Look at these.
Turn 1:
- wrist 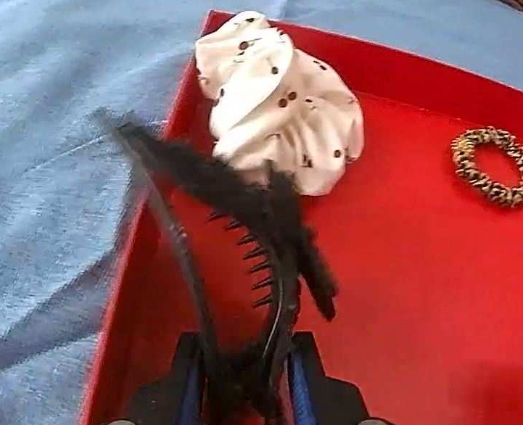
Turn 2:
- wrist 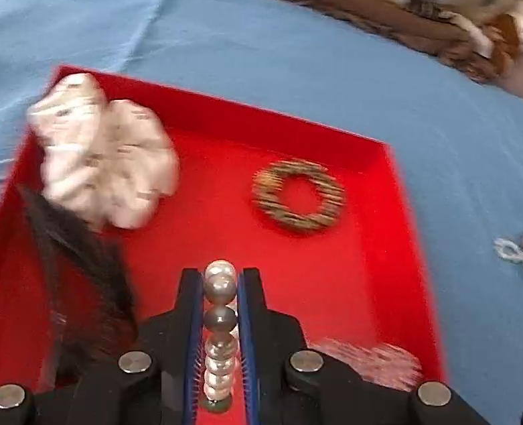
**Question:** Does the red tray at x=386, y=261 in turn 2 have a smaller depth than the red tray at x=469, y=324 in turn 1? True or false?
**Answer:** false

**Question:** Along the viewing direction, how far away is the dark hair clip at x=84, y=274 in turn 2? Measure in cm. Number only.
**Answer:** 16.1

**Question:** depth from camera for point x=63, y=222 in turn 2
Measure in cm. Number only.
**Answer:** 16.4

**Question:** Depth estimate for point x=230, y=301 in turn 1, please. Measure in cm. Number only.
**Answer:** 15.7

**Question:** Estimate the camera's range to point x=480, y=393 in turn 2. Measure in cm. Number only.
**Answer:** 23.9

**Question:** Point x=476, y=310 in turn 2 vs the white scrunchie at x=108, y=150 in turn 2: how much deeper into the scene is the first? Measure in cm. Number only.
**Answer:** 9.3

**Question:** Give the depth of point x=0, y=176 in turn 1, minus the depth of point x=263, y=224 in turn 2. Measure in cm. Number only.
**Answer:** -7.4

